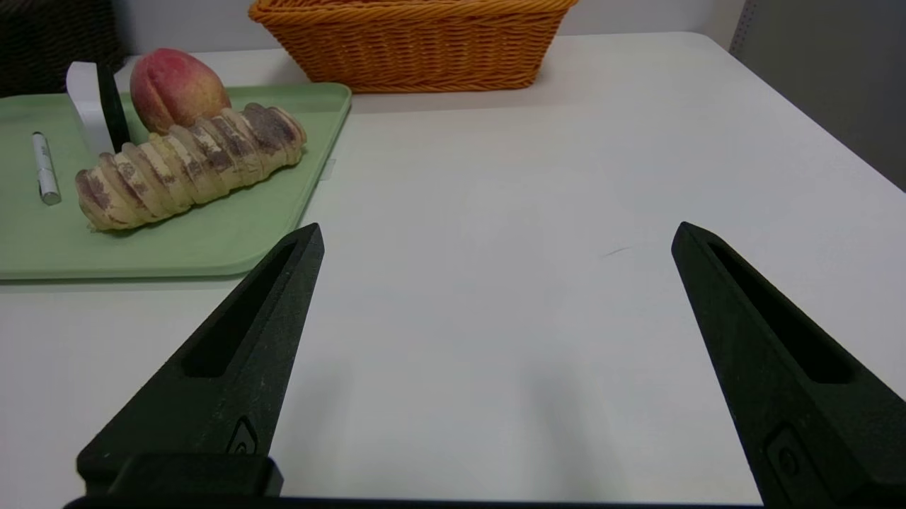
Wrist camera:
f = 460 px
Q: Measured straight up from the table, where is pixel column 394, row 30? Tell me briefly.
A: Pixel column 394, row 30 is 67mm above the table.
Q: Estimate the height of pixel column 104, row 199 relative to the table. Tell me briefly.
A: Pixel column 104, row 199 is 31mm above the table.
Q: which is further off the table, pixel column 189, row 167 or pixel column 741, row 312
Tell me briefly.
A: The one that's higher is pixel column 741, row 312.
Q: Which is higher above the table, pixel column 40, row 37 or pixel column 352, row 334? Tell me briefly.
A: The one that's higher is pixel column 40, row 37.
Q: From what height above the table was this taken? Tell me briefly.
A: The lens's height over the table is 184mm.
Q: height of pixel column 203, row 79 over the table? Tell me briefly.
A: Relative to the table, the height of pixel column 203, row 79 is 54mm.
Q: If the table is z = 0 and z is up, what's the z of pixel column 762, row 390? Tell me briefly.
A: Relative to the table, the height of pixel column 762, row 390 is 110mm.
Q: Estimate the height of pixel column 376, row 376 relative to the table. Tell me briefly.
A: Measured up from the table, pixel column 376, row 376 is at 0mm.
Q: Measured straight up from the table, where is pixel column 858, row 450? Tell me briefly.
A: Pixel column 858, row 450 is 121mm above the table.
